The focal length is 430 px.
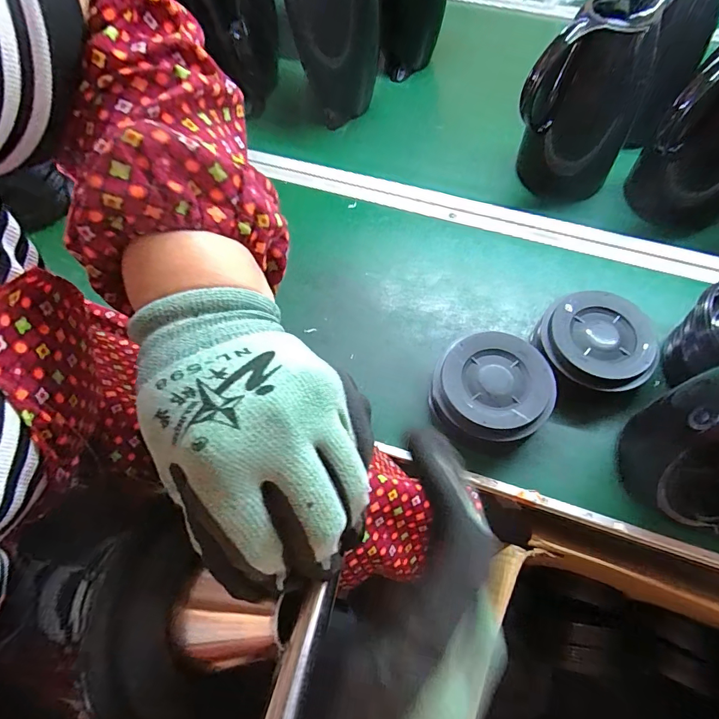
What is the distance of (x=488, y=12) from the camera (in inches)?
33.29

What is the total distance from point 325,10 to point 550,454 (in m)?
0.63

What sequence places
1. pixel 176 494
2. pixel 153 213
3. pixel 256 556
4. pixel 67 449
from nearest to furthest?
pixel 256 556 < pixel 176 494 < pixel 153 213 < pixel 67 449

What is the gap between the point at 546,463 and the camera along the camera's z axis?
16.82 inches

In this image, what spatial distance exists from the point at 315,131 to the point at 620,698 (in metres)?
0.87

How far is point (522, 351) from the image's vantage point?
0.43 meters

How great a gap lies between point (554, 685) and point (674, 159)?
0.67 meters

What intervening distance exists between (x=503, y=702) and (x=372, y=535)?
42.4cm

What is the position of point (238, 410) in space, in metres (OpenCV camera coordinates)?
(-0.043, 0.019, 0.158)

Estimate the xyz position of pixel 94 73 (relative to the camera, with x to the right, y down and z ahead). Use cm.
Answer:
(-13.1, -14.2, 23.2)

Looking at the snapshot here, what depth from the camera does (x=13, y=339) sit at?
215 mm

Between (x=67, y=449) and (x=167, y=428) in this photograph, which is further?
(x=67, y=449)

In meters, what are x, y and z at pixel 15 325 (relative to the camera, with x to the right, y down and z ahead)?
(-0.161, -0.015, 0.217)

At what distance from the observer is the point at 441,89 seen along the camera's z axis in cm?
72.0

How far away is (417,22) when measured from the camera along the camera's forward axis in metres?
0.68

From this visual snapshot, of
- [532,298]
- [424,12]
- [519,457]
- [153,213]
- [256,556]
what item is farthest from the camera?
[424,12]

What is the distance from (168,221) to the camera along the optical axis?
214mm

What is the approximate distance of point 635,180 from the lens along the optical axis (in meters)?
0.55

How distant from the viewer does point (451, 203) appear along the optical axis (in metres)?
0.59

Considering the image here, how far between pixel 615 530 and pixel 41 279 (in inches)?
18.93

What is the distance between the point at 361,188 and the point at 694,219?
1.538 ft

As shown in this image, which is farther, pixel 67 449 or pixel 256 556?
pixel 67 449

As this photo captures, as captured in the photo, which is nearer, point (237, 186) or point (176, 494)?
point (176, 494)
